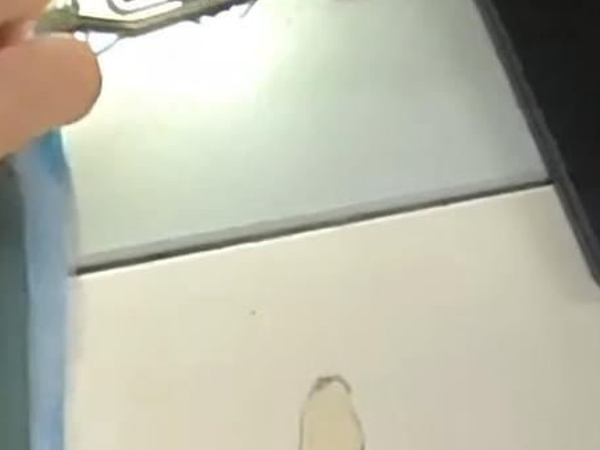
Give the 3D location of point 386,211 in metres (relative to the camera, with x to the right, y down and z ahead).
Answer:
(0.022, -0.004, 0.257)

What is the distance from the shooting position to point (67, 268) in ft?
0.835

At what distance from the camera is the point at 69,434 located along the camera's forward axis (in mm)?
243

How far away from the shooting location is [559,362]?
0.241 meters

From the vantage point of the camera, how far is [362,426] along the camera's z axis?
24.1 cm

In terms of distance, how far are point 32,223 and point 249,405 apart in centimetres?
6.8

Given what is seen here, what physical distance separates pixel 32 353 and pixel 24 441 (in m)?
0.020

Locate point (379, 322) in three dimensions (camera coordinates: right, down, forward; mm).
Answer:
(20, 23, 247)

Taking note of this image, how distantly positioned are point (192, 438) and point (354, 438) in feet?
0.123

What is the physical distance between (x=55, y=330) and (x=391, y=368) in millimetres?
79

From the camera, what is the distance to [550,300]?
9.65 inches

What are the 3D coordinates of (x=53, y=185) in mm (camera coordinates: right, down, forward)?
(-60, -10, 259)

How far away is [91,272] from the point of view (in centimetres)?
25.6

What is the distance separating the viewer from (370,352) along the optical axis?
0.245 m

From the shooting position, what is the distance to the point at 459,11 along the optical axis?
27.1 centimetres

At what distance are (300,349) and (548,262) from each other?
0.211 feet

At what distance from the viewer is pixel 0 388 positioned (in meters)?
0.236
